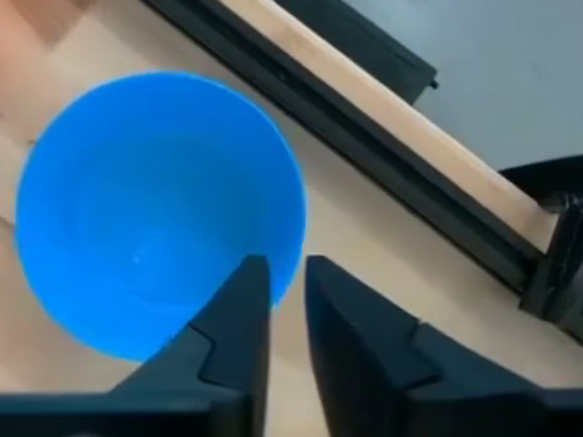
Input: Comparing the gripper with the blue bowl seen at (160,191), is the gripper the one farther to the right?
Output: yes
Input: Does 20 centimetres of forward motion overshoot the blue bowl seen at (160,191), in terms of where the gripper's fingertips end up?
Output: yes
